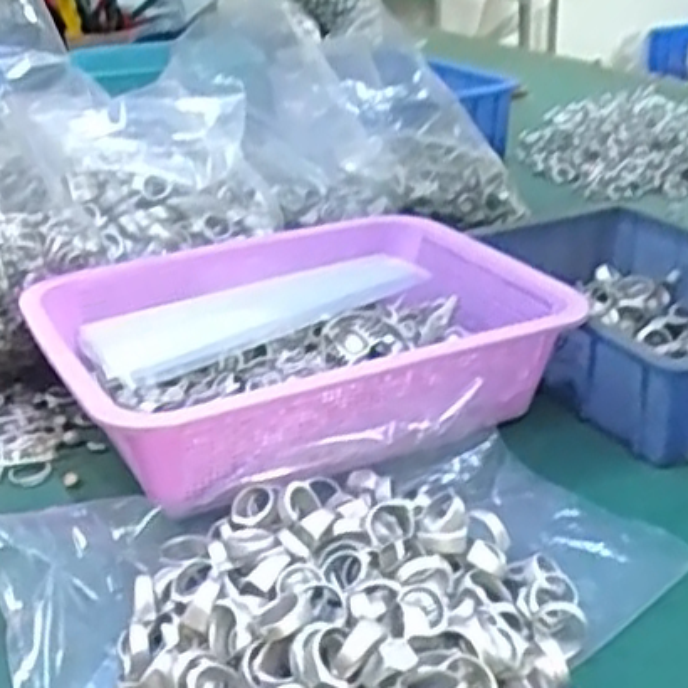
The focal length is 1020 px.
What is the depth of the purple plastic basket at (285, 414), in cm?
64.5
